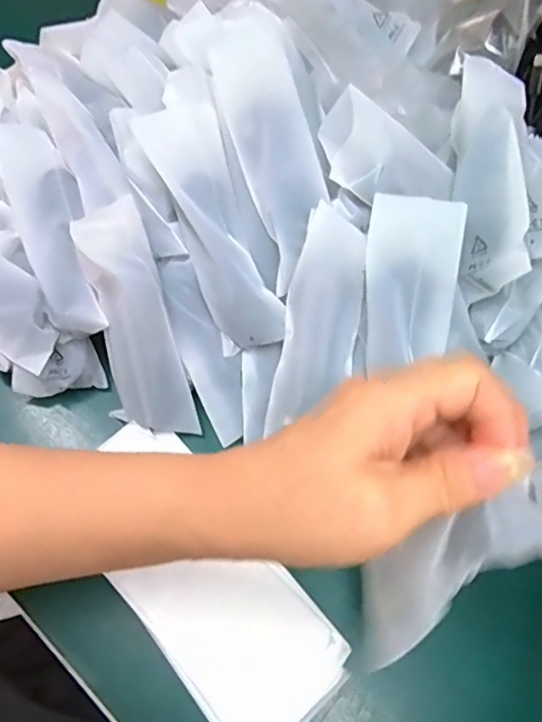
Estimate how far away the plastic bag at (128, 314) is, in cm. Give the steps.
Edge pixels: (101, 207), (167, 431)
Real size ~ 14.3 cm
Size in the image = sqrt((167 - 101)**2 + (431 - 207)**2) = 234 px
Focal length ~ 560 px
Distance = focal length * real size / size in the image = 560 * 14.3 / 234 = 34.2 cm
